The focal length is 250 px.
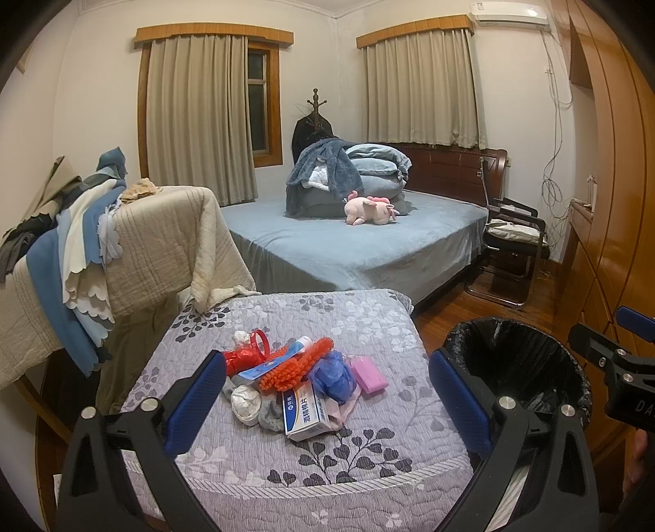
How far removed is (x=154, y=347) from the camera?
1.141 metres

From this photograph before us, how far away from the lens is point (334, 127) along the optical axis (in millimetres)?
2863

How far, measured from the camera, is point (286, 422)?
30.0 centimetres

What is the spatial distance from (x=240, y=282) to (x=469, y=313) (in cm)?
128.7

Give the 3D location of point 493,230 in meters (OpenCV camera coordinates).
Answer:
(1.035, -0.303, 1.298)

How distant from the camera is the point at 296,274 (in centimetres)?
101.4

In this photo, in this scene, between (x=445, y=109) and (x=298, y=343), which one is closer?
(x=298, y=343)

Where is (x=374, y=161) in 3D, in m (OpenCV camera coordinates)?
(0.306, -0.761, 1.484)

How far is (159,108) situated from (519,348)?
9.633 feet

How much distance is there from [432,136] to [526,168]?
102.8 cm

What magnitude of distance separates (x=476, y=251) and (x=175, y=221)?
1890 mm

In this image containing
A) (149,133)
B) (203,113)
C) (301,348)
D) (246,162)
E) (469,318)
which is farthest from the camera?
(246,162)

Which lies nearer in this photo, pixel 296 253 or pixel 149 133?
pixel 296 253

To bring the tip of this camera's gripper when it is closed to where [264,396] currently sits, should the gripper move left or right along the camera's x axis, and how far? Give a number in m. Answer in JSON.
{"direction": "left", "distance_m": 0.090}

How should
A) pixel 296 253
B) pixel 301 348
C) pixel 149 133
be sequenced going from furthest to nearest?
pixel 149 133
pixel 296 253
pixel 301 348

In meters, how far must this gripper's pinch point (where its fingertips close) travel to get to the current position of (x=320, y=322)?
0.427

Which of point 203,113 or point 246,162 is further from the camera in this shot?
point 246,162

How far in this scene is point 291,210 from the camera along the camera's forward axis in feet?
5.460

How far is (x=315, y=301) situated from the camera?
0.622m

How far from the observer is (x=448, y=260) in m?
1.359

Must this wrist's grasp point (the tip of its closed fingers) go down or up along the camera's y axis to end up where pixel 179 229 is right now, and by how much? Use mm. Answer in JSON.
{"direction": "up", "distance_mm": 164}

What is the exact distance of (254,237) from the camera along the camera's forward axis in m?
1.319

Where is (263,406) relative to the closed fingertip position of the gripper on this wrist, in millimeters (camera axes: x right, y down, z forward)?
(-90, 144, 181)

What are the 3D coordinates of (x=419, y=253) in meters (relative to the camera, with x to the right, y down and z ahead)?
(0.442, -0.122, 1.138)

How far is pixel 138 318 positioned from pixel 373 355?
1.653 metres

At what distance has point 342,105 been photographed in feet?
9.207

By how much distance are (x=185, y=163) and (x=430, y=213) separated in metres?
2.259
